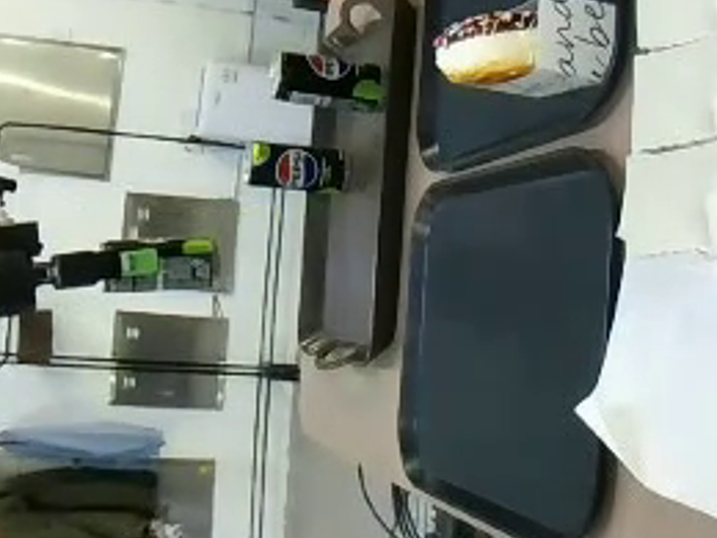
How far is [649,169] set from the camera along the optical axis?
0.483 meters

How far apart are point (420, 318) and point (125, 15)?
117.70 inches

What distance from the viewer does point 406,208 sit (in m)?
0.917

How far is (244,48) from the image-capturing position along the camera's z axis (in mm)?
3605

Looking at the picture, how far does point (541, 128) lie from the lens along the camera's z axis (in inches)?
26.12

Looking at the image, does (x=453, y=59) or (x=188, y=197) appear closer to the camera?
(x=453, y=59)

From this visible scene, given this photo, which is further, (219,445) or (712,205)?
(219,445)

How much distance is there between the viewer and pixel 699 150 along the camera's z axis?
1.459 feet

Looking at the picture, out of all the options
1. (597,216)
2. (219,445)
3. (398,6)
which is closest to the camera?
(597,216)

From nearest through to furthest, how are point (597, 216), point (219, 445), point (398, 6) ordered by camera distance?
point (597, 216) < point (398, 6) < point (219, 445)

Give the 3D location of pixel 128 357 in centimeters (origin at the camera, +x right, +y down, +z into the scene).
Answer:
(-79.6, 30.1, 340.2)

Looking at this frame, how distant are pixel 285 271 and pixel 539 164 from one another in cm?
289.1

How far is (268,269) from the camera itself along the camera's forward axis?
3508mm

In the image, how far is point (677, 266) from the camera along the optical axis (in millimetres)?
490

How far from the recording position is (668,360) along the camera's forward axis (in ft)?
1.596

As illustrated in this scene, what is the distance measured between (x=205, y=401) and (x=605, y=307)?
9.815ft

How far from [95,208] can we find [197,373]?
2.275 feet

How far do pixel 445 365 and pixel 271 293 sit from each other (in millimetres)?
2742

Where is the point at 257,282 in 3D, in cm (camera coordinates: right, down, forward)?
(-35.3, 4.7, 350.0)

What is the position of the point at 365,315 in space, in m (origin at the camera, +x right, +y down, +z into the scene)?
(0.006, 0.044, 0.946)

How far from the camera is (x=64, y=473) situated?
3.339 m

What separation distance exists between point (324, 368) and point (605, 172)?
1.838 ft
